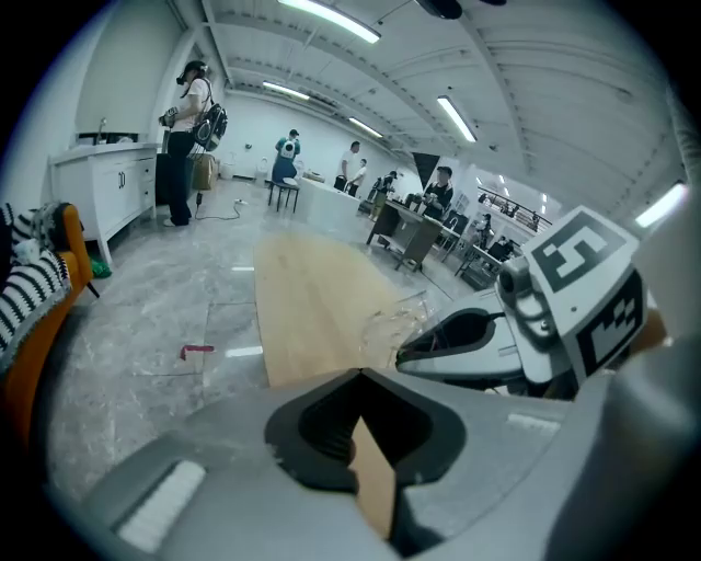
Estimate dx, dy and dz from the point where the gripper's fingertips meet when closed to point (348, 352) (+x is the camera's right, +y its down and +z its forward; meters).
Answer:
(-0.019, 0.087, 0.212)

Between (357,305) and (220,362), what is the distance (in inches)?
24.60

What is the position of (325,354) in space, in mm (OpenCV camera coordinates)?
(-54, 136, 300)

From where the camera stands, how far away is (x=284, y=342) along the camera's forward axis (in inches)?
11.24

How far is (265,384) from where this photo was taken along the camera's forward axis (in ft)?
1.82

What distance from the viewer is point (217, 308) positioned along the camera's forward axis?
2.341ft

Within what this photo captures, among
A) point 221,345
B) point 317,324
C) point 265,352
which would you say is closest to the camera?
point 265,352

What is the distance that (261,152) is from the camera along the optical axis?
342.8 centimetres

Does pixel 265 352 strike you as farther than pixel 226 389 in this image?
No

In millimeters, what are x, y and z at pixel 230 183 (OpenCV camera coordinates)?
(-2833, -2295, 2930)

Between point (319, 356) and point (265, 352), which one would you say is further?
point (319, 356)

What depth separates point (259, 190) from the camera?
3.06 metres

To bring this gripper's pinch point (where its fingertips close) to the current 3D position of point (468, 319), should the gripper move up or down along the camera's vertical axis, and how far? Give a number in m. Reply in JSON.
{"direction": "up", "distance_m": 0.021}

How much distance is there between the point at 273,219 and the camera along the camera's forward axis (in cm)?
193.2

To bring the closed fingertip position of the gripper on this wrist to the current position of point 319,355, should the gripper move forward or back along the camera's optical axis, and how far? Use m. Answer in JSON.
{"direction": "forward", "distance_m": 0.183}

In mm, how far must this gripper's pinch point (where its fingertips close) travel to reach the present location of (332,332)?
251

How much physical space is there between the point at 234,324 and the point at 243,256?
2.124 feet

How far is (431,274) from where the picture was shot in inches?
96.04

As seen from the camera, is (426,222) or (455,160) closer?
(426,222)

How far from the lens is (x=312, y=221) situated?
219.4 cm

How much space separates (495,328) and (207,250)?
5.105 ft

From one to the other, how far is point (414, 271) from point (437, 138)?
324.3 centimetres

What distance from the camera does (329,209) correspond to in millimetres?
2205

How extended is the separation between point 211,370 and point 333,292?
602mm

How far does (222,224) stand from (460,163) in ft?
15.01

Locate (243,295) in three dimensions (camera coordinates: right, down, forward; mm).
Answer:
(-641, 69, 855)

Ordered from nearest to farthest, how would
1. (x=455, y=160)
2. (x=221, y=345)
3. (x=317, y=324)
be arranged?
(x=317, y=324), (x=221, y=345), (x=455, y=160)
